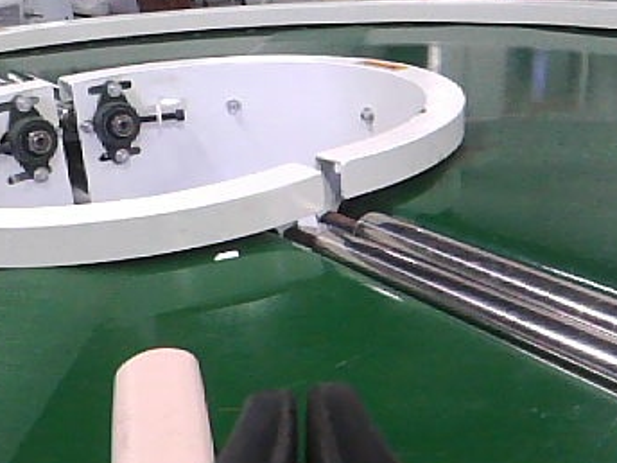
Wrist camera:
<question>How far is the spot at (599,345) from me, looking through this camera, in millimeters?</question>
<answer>499 millimeters</answer>
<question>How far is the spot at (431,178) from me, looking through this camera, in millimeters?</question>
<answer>809 millimeters</answer>
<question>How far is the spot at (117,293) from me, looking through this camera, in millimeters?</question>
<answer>598 millimeters</answer>
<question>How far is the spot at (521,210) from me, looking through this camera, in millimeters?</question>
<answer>710 millimeters</answer>
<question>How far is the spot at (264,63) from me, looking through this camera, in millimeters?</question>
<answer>1163 millimeters</answer>
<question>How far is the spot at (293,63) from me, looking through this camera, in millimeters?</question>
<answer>1152 millimeters</answer>
